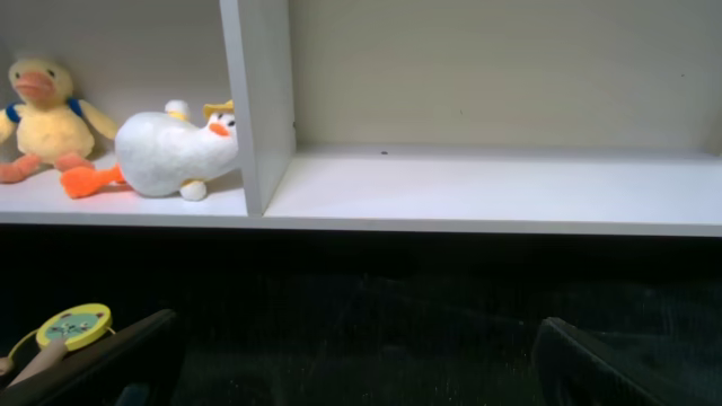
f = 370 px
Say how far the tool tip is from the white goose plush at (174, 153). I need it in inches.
About 11.1 in
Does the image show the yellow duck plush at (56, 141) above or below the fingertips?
Above
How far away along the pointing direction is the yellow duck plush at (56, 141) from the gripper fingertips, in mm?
About 286 mm
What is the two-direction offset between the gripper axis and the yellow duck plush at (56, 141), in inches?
12.5 in left, then 1.8 in down
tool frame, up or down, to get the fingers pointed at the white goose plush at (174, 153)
Down
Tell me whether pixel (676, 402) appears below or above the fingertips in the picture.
Below
